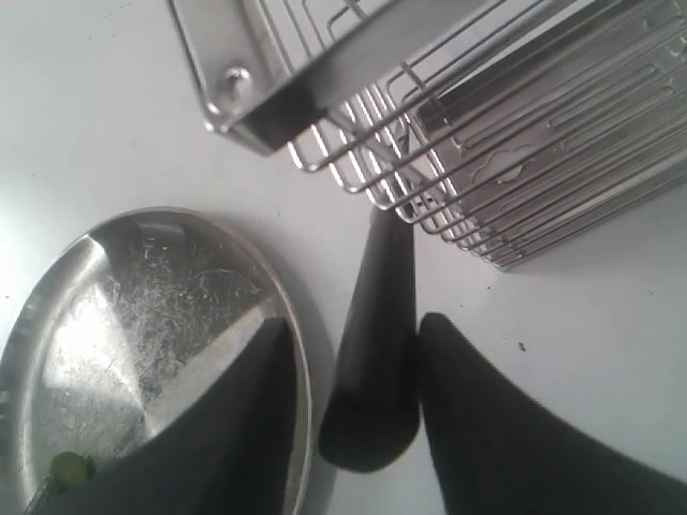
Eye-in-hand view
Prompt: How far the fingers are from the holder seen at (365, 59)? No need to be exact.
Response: approximately 7 centimetres

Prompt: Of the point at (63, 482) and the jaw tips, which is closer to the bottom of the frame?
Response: the point at (63, 482)

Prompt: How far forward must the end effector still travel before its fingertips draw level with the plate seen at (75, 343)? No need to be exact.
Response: approximately 23 centimetres

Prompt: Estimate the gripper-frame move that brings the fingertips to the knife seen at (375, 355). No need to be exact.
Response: right 1 centimetre, then up 1 centimetre, then back 1 centimetre

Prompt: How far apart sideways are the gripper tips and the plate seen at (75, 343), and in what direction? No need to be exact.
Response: left 19 centimetres

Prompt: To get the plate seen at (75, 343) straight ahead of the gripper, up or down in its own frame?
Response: down

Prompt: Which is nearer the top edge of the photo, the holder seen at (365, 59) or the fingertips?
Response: the holder seen at (365, 59)

